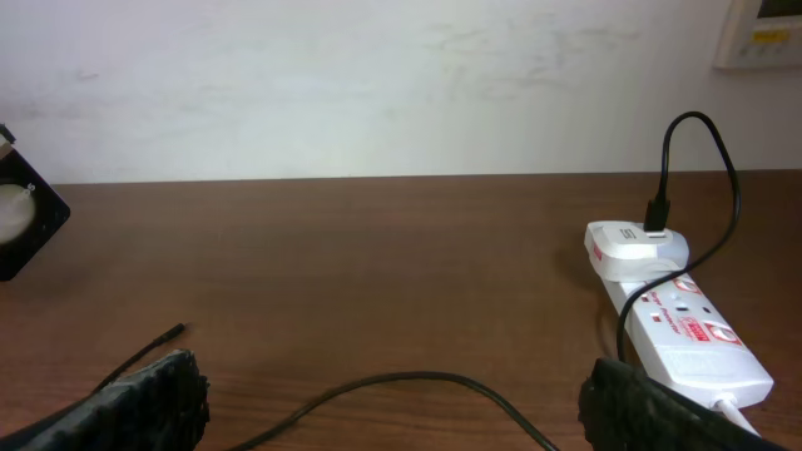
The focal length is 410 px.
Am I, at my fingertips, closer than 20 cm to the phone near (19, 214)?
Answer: no
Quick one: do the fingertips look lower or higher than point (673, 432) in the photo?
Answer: The fingertips are higher in the photo.
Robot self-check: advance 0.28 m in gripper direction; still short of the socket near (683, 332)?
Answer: no
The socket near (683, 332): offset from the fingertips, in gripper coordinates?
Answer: It's 202 mm to the right, 118 mm down and 158 mm forward.
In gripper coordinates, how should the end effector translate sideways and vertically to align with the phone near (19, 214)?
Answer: Aligning the claw with the phone near (19, 214) in the gripper's frame takes 267 mm to the left and 41 mm down.
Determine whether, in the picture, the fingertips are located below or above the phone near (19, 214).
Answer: In the picture, the fingertips are below the phone near (19, 214).
